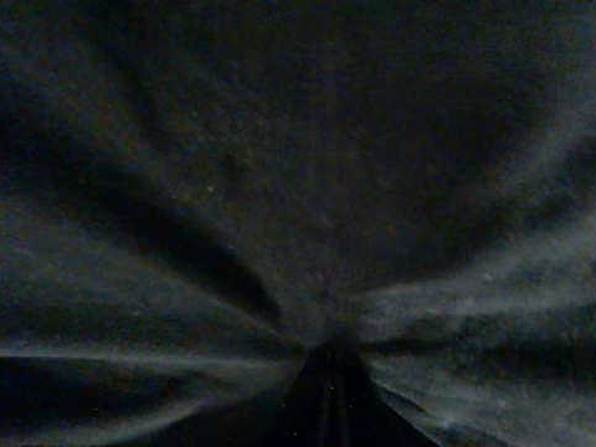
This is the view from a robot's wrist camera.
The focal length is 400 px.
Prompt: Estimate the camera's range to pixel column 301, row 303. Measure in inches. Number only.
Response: 4

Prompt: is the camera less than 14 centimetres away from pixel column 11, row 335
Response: yes

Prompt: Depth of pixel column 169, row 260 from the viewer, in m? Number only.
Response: 0.09

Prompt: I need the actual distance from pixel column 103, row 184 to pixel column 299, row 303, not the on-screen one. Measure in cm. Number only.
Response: 5

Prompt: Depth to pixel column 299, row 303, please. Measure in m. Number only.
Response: 0.10

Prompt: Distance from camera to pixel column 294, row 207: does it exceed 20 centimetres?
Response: no

